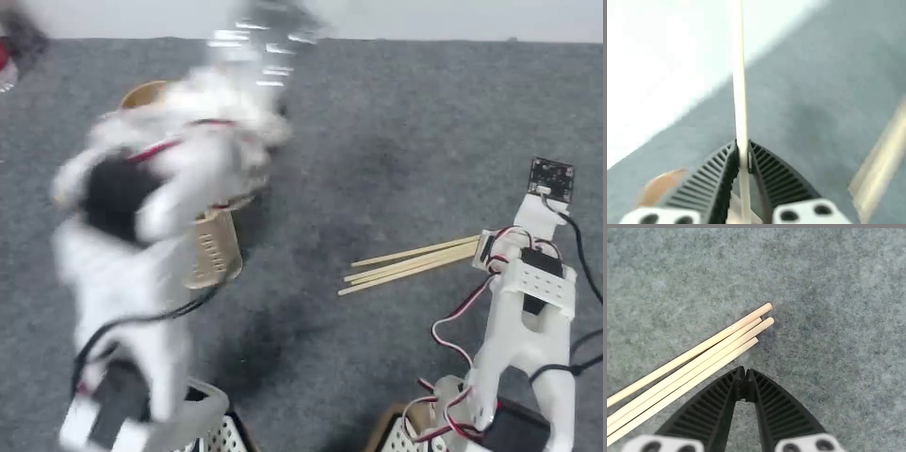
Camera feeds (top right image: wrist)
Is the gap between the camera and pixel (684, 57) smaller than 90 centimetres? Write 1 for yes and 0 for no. 1
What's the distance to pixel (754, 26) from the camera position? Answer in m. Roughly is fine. 0.43 metres.
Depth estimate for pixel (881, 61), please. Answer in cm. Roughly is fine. 36 centimetres.
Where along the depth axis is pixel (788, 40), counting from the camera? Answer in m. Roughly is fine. 0.41 metres.
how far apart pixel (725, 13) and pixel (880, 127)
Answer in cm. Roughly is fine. 37 centimetres.
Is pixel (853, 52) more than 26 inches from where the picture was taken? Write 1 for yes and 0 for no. 0
